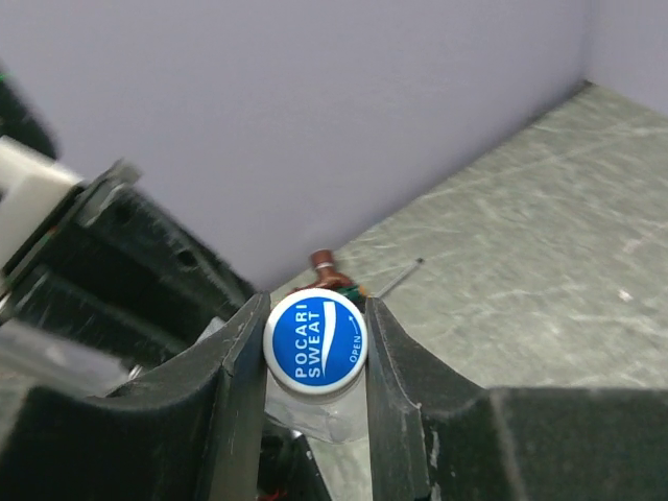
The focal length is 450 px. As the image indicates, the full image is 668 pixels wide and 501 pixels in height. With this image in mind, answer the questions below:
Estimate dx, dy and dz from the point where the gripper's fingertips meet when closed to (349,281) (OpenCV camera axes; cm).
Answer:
(2.8, 2.9, 55.0)

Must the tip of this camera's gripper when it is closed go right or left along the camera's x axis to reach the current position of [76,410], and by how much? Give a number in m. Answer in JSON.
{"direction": "left", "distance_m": 0.019}

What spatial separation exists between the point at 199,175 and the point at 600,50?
0.676m

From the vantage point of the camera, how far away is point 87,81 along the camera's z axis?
0.492 metres

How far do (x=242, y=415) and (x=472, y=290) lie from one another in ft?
1.872

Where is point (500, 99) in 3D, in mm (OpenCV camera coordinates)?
(277, -251, 748)

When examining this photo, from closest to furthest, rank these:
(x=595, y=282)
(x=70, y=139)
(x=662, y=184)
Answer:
1. (x=70, y=139)
2. (x=595, y=282)
3. (x=662, y=184)

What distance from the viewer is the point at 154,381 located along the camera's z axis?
3.12 inches

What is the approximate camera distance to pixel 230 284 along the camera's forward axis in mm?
218

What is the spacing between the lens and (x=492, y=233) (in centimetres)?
67.5

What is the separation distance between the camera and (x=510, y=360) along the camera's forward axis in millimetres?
556

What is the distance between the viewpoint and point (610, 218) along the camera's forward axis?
0.618 m

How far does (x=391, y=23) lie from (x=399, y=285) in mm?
363

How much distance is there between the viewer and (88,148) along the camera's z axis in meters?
0.533

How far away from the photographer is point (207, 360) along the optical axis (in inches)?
3.56

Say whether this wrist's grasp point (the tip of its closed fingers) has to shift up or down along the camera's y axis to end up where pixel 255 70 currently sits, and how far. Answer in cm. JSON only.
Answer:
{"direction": "up", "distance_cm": 24.1}

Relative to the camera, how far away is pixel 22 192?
162mm

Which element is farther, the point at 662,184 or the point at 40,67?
the point at 662,184

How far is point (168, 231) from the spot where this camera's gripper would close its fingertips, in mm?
84

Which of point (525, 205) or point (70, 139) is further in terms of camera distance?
point (525, 205)

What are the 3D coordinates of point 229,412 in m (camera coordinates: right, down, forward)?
(-0.021, 0.032, 0.090)

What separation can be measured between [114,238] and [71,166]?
0.429 meters

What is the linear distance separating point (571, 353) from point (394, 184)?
0.371m

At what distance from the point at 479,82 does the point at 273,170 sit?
354mm

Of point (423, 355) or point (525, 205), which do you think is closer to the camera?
point (423, 355)

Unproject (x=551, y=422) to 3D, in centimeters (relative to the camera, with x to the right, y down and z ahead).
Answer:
(1.5, 1.2, 3.2)

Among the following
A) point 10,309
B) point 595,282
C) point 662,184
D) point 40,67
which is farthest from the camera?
point 662,184
